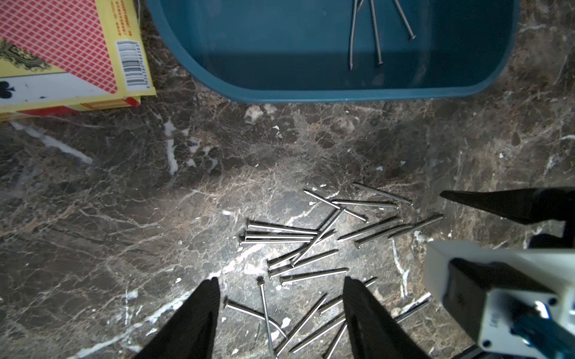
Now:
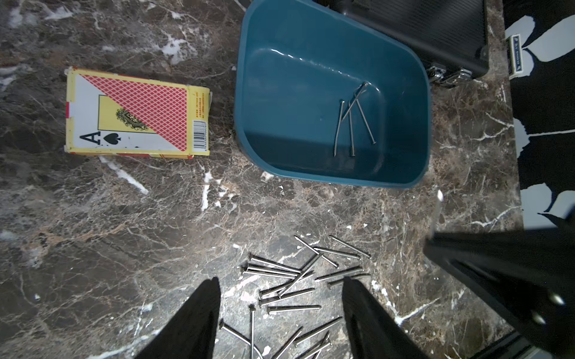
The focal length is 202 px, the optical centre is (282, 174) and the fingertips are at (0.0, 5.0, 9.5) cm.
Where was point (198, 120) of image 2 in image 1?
[123, 39]
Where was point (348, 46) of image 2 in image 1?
out of view
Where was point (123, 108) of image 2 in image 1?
[3, 39]
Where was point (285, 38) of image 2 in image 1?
out of view
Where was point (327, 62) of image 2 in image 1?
out of view
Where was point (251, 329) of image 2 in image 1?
[263, 303]
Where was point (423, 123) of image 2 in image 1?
out of view
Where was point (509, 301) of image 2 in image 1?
out of view
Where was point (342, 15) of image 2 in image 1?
out of view
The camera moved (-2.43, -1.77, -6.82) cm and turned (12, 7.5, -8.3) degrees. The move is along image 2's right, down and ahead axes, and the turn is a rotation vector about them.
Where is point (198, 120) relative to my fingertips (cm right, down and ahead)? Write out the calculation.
Same point in image 1: (123, 39)
Lens distortion: small
Corrected for the turn = (123, 39) rotated by (-12, -7.5, 8.3) degrees = (118, 61)
Parallax in x = 118 - 198 = -80 px
Pixels from centre = 118 - 282 = -164 px
Depth = (focal length * move right - pixels from centre * move ahead) / parallax = (202 * (-2.43) - (-164) * (-6.82)) / (-80) = (-490.86 - 1118.48) / (-80) = -1609.34 / (-80) = 20.1 cm
Right of the camera ≈ -8.4 cm
Down from the camera ≈ -5.1 cm
From the fingertips = (right, down, depth) - fingertips = (-8.4, -5.1, 20.1) - (0.0, 5.0, 9.5) = (-8.4, -10.1, 10.6) cm
Between the fingers? no
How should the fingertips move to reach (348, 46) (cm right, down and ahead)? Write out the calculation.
Same point in image 1: out of view, so can't triangulate
Depth by eye ≈ 24.5 cm
Right of the camera ≈ 8.1 cm
Down from the camera ≈ -14.6 cm
From the fingertips = (right, down, depth) - fingertips = (8.1, -14.6, 24.5) - (0.0, 5.0, 9.5) = (8.1, -19.6, 15.0) cm
Between the fingers? no
